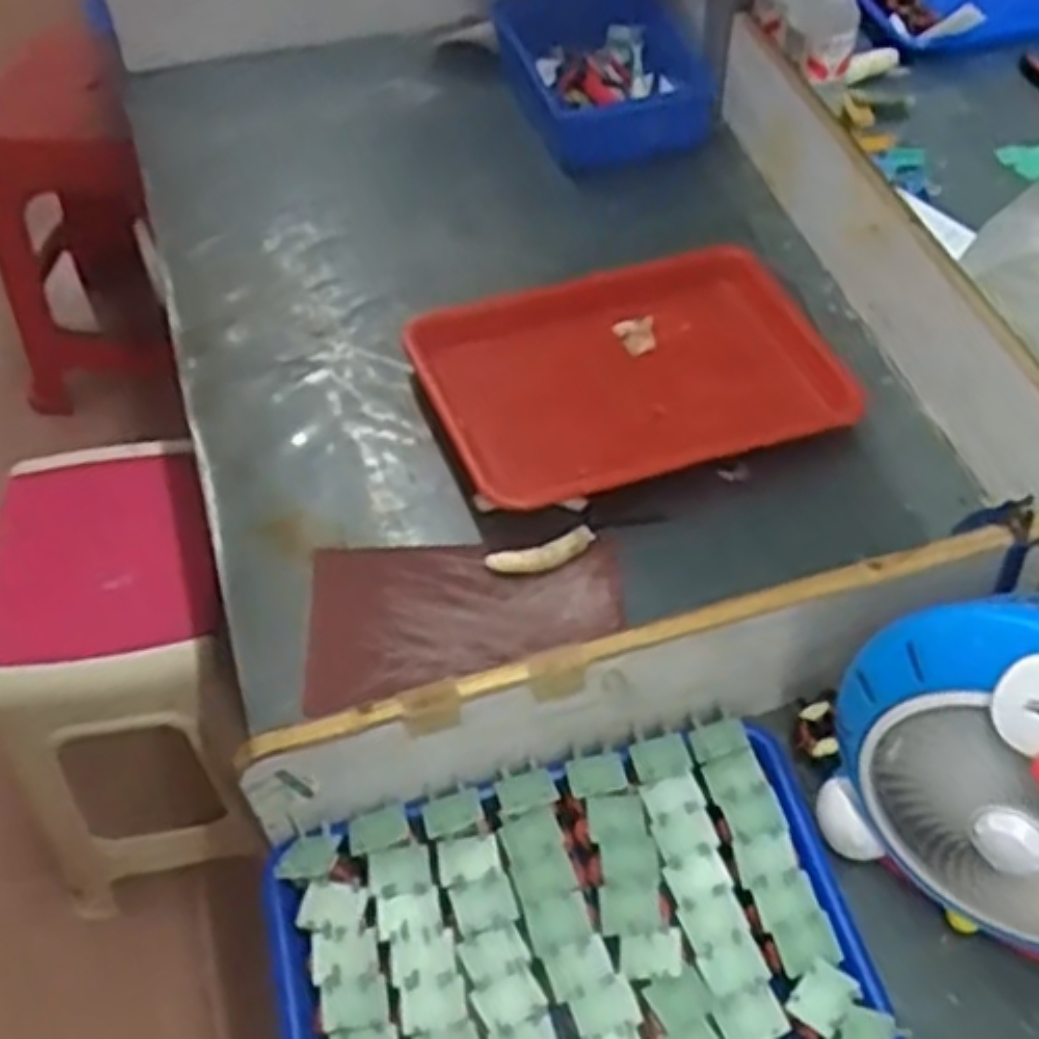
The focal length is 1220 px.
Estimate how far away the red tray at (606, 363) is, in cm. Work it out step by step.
Endpoints: (443, 427), (813, 325)
True size ≈ 32.6 cm
Size in pixels = √((813 - 443)² + (427 - 325)²) = 384 px
Depth = focal length · true size / size in pixels = 1220 · 32.6 / 384 = 103.6 cm
